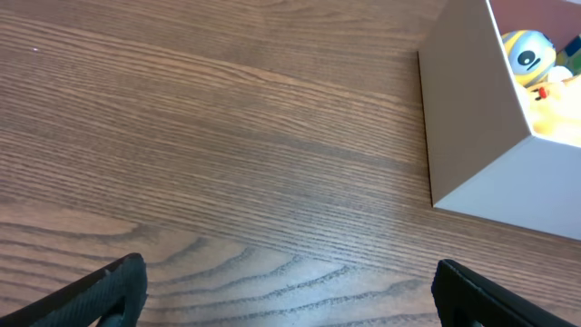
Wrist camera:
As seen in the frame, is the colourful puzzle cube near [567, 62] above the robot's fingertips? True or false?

True.

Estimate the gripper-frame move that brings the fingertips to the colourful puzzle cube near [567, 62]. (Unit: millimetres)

Right: 267mm; up: 37mm; forward: 227mm.

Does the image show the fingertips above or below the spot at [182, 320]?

Above.

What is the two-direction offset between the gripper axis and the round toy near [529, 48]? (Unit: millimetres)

Right: 209mm; up: 51mm.

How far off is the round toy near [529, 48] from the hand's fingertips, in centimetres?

29.7cm.

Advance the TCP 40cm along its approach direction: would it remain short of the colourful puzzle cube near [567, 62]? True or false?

False.

